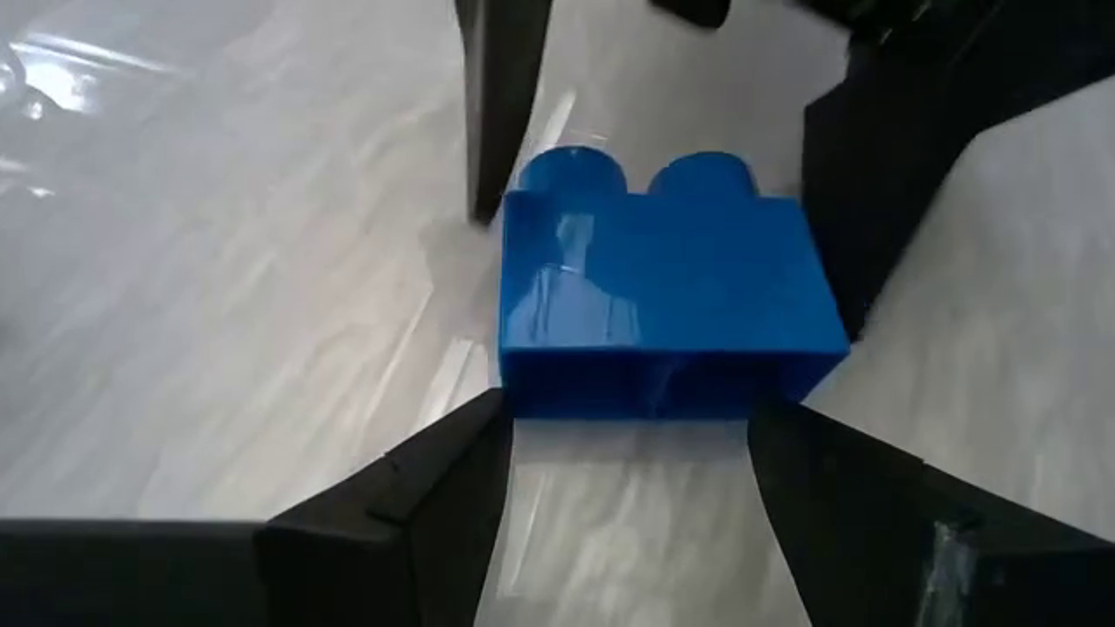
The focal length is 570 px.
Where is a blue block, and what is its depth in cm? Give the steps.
Pixel: (671, 319)
Opposite edges: (502, 282), (826, 282)
Size in the image = 826 − 502 = 324 px
Real size ≈ 6.2 cm
Distance from the camera = focal length × real size / size in the image = 570 × 6.2 / 324 = 10.9 cm
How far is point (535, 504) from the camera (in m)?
0.116
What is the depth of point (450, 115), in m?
0.176
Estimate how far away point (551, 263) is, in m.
0.106
